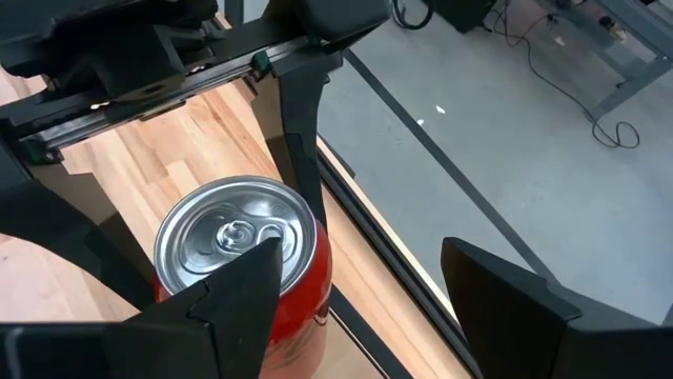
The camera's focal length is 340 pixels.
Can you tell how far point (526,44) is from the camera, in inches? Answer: Its depth is about 92.9 inches.
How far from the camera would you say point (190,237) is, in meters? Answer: The depth is 0.114 meters.
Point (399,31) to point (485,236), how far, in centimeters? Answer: Looks like 131.2 centimeters.
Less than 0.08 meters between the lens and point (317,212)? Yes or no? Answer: no
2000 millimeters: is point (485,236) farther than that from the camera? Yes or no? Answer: no
